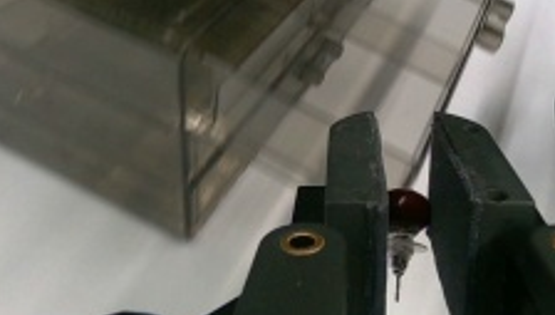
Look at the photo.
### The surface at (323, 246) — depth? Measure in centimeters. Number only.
7.2

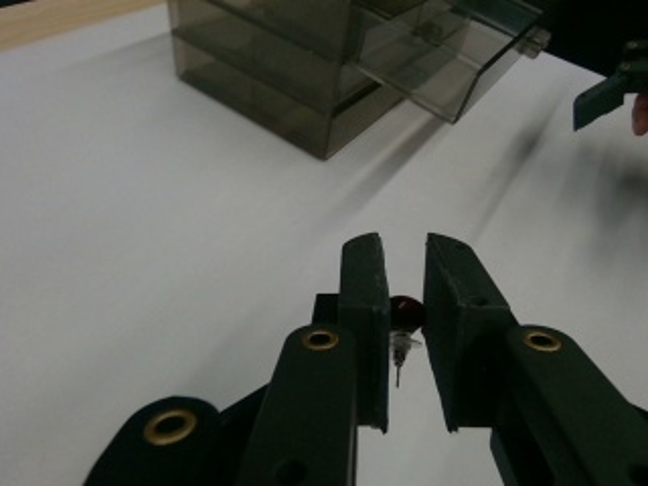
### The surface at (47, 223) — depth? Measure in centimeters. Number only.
23.3

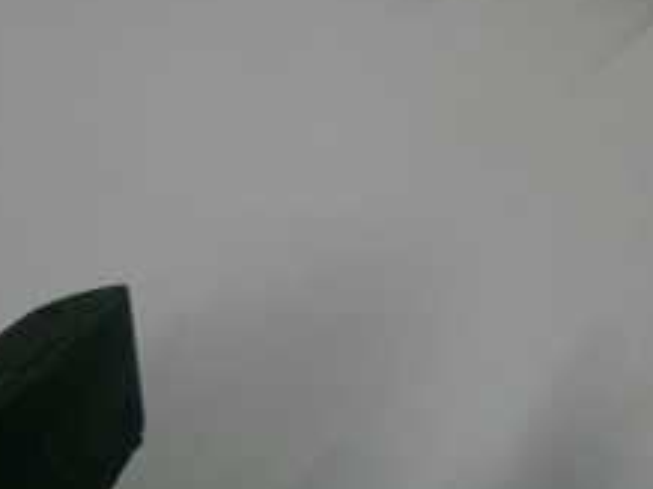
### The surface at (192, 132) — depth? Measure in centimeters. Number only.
20.7

